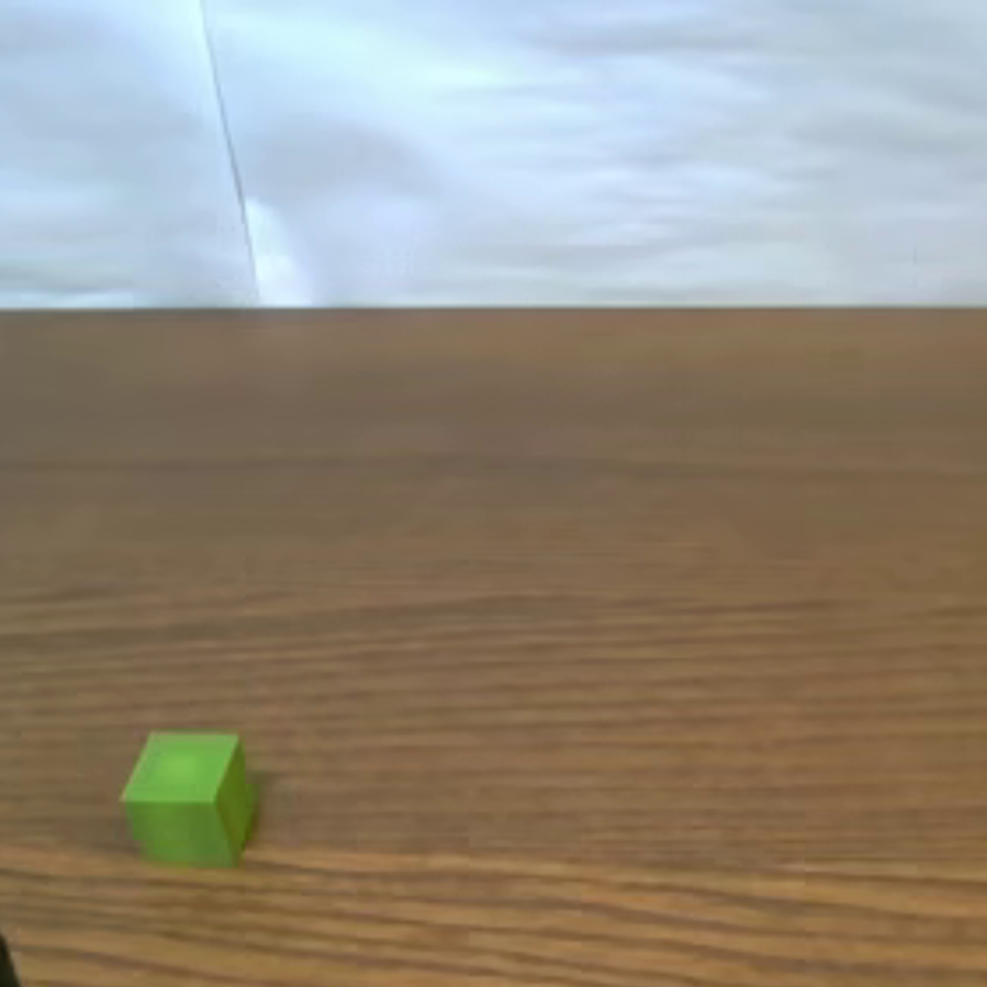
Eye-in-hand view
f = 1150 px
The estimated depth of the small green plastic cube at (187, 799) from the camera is 31.4 cm.
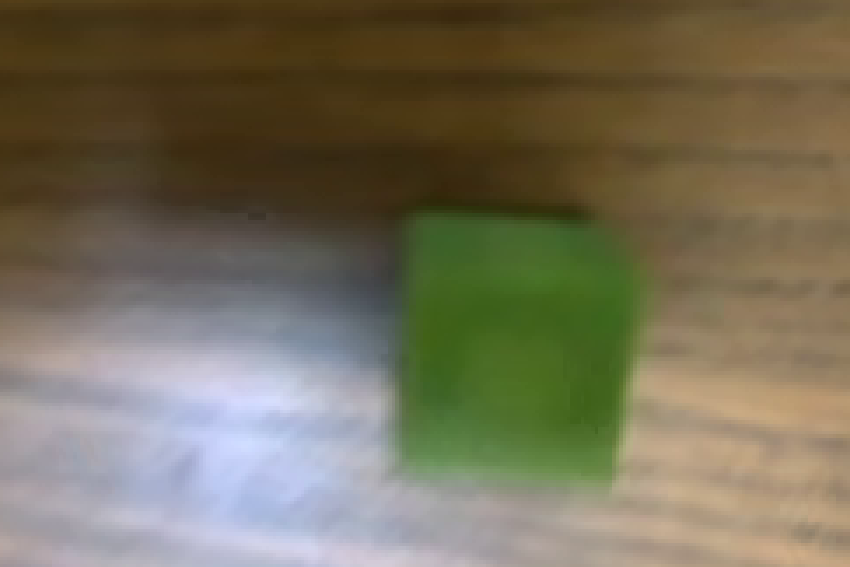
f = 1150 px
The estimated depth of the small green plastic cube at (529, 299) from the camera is 13.6 cm.
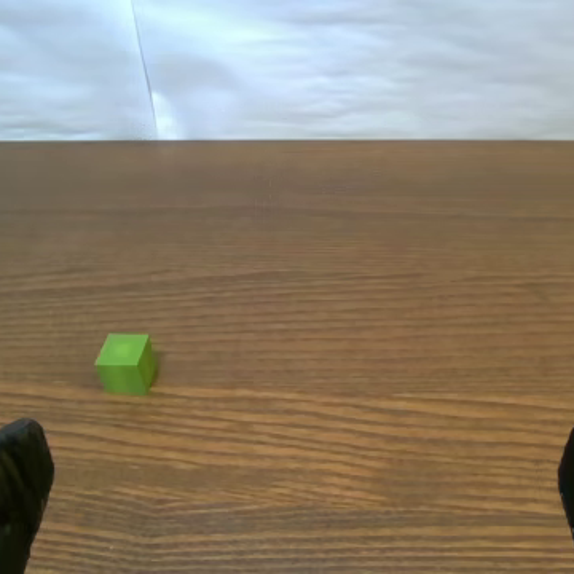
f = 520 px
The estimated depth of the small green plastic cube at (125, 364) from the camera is 31.4 cm.
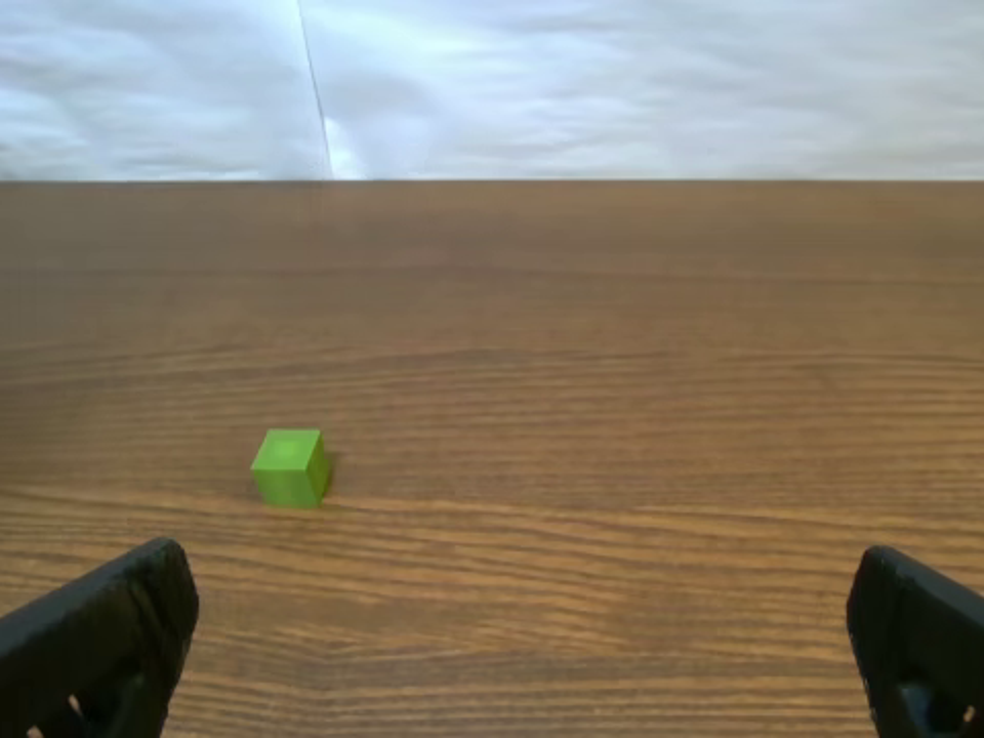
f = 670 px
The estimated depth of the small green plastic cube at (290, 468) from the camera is 31.5 cm.
